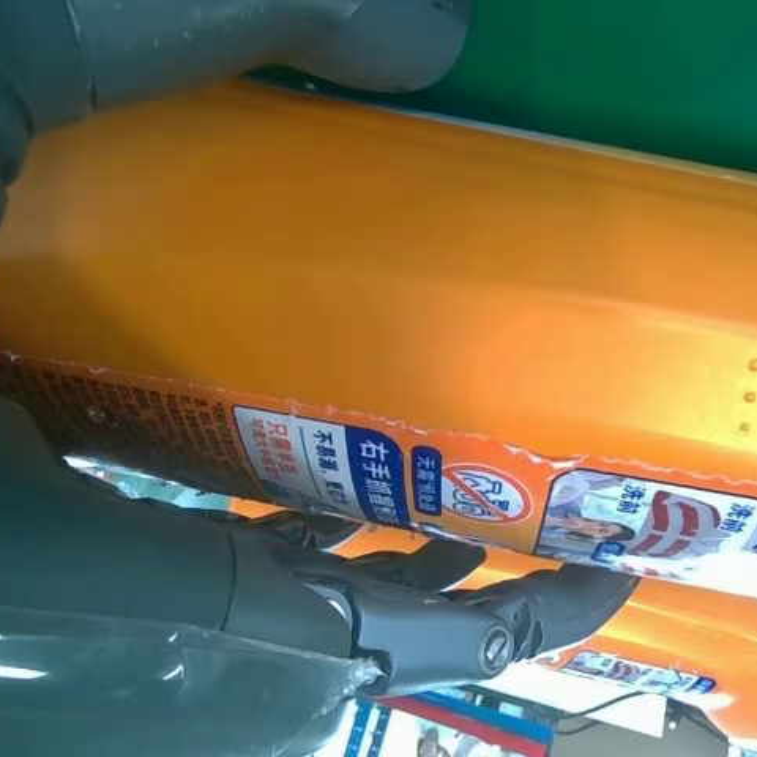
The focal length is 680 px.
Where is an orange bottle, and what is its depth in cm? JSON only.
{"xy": [738, 385], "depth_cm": 10.4}
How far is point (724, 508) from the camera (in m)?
0.11
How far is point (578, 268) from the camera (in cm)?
10.7
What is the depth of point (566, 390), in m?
0.11
